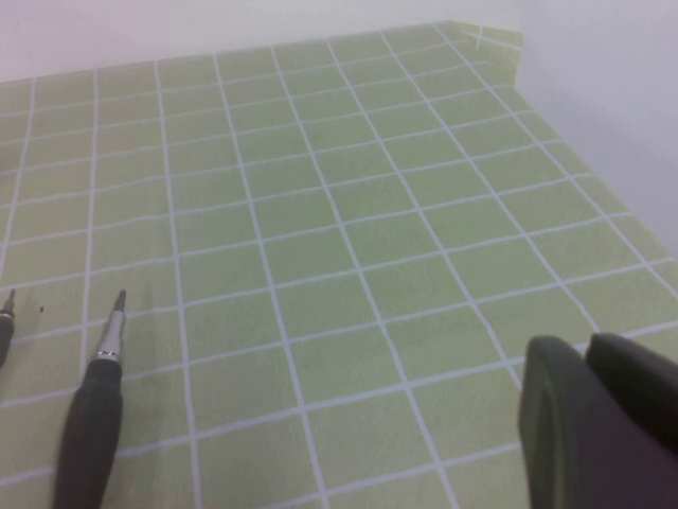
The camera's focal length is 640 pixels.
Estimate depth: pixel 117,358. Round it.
Maybe 31 centimeters.
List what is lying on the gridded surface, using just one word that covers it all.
Tools
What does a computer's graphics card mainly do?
It mainly produces the images that are shown on the screen.
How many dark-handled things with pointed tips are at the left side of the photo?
There are two of them, one only partly in view.
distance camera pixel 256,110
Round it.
It's roughly 48 centimeters from the lens.
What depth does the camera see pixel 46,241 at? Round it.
38 centimeters, roughly.
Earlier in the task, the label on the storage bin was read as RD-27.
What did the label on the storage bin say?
The label on the storage bin said RD-27.
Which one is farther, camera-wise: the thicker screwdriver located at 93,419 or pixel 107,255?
Pixel 107,255 lies farther out.
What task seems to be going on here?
It looks like a gripper is being moved over a mat, perhaps to pick up a screwdriver.
